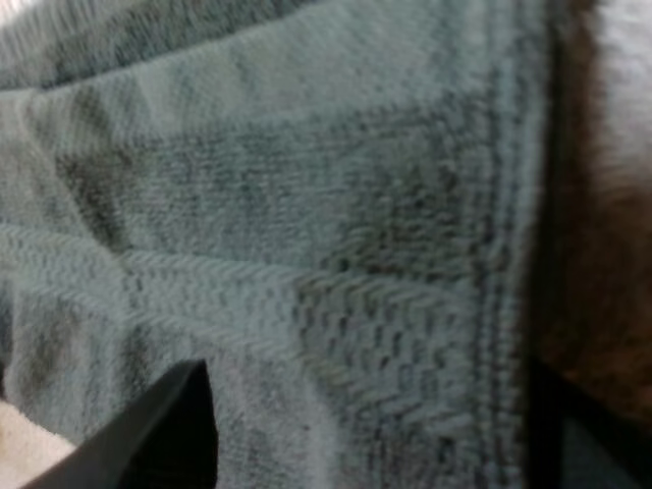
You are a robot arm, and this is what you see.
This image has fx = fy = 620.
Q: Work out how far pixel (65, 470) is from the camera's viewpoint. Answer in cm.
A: 7.4cm.
